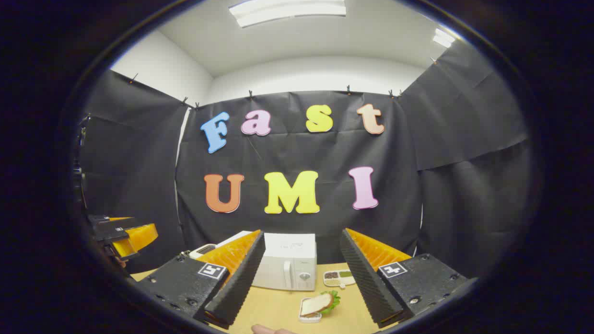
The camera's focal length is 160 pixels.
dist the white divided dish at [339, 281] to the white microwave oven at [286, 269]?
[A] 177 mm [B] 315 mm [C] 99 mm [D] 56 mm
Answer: [B]
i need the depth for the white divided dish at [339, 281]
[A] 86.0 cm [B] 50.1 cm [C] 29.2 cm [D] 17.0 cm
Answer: [B]
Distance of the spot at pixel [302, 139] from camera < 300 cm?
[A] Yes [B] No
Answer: [A]
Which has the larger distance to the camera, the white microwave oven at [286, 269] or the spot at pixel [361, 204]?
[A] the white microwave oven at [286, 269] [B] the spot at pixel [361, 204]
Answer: [B]
